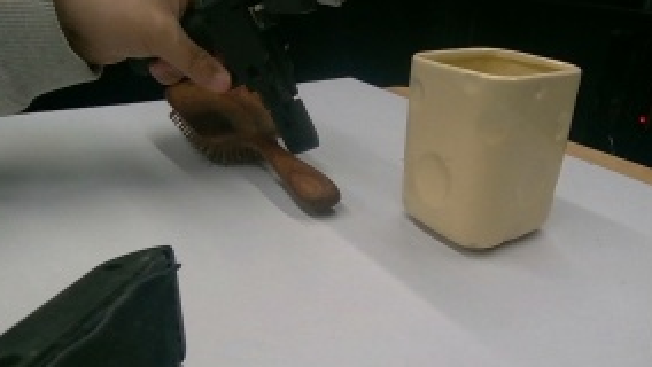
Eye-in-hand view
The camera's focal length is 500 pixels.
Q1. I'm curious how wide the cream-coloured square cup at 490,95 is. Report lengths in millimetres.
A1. 96 millimetres

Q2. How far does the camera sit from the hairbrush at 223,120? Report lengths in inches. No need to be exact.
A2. 17 inches

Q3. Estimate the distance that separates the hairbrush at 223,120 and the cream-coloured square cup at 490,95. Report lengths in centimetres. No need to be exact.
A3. 25 centimetres

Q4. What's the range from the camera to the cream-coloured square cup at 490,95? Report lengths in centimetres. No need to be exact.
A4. 26 centimetres

